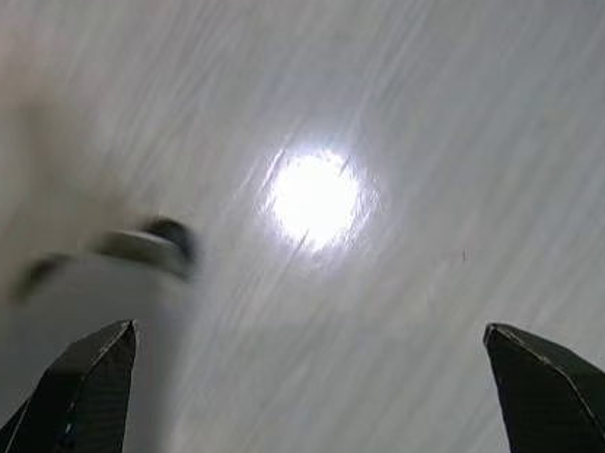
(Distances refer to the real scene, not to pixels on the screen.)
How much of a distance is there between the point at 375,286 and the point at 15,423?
0.579m

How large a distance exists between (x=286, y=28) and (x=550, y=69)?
0.278 meters

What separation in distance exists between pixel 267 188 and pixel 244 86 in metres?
0.104

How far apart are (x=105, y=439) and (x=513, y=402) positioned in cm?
7.0

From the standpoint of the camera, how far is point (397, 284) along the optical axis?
2.121ft

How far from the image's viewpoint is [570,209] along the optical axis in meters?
0.666

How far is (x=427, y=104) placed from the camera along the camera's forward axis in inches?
24.75

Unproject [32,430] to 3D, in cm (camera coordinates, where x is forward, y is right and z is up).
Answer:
(7.4, -3.5, -2.7)

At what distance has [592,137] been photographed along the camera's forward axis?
2.156 feet

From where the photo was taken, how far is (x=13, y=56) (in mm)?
564

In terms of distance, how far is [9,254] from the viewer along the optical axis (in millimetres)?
577

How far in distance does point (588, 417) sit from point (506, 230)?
606mm

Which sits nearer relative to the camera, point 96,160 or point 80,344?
point 80,344

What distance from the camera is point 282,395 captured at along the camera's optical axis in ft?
2.089

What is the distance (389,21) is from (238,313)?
1.103ft

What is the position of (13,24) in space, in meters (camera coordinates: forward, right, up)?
(0.562, -0.277, 0.194)

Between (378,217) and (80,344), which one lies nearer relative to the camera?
(80,344)

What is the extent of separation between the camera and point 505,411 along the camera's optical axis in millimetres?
110

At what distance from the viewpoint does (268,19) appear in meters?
0.597

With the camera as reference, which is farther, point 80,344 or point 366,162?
point 366,162

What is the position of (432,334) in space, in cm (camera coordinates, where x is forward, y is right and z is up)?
(65.7, 14.3, -11.9)
